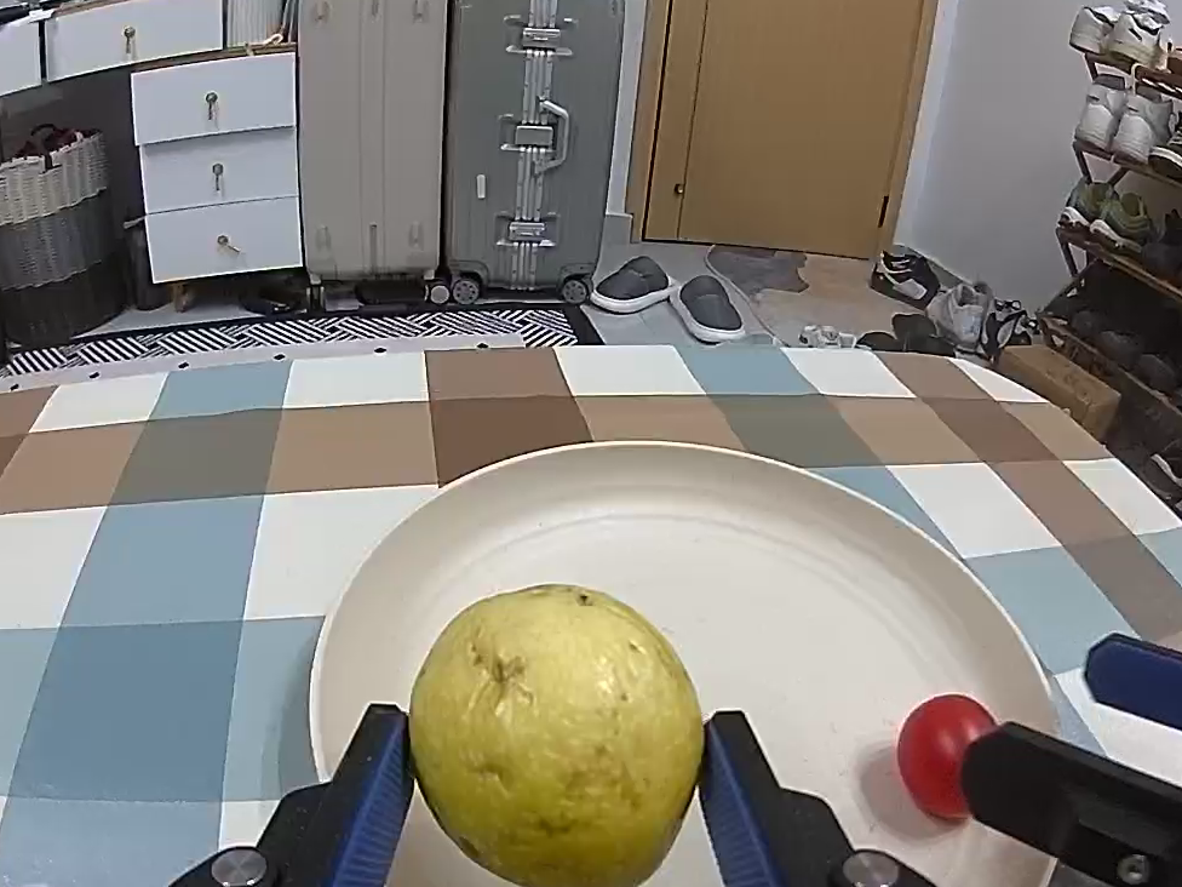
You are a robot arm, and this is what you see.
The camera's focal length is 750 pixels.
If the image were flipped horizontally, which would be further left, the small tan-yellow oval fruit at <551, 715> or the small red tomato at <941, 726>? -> The small red tomato
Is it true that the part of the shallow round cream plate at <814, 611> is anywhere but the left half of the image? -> Yes
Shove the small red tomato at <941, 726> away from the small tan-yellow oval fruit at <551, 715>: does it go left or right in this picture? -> Right
